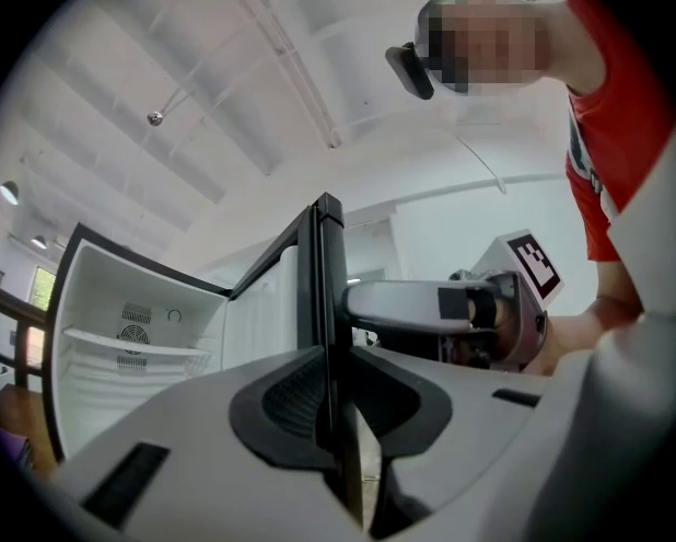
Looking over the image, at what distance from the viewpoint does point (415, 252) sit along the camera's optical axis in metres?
1.23

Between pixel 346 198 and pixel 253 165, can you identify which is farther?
pixel 253 165

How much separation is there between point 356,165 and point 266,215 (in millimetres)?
1288

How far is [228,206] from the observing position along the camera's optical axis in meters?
2.65

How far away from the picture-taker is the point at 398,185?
1423 mm

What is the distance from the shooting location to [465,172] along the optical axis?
3.988 ft

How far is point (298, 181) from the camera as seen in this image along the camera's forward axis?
6.627ft

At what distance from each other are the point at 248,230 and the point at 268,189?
2.373ft

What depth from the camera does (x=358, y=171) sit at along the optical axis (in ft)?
5.52

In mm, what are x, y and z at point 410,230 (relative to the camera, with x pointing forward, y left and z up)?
(1305, -613, 341)

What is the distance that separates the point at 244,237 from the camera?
2037mm

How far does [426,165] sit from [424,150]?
0.28 meters

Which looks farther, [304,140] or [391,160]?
[304,140]

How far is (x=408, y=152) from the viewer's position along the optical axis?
1527 millimetres

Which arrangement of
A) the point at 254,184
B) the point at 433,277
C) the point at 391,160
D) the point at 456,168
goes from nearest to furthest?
the point at 433,277 < the point at 456,168 < the point at 391,160 < the point at 254,184

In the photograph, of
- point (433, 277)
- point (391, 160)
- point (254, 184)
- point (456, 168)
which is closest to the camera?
point (433, 277)

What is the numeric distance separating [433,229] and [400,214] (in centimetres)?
32.0

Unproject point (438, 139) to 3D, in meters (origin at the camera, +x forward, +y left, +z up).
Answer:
(1.454, -1.179, 1.543)

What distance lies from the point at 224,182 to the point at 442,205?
3651 mm

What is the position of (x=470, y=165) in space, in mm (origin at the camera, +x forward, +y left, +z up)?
(1213, -1328, 1046)

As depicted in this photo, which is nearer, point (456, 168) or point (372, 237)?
point (456, 168)

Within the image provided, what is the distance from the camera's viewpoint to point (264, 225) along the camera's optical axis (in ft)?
6.40

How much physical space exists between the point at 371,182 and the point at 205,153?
2886 mm
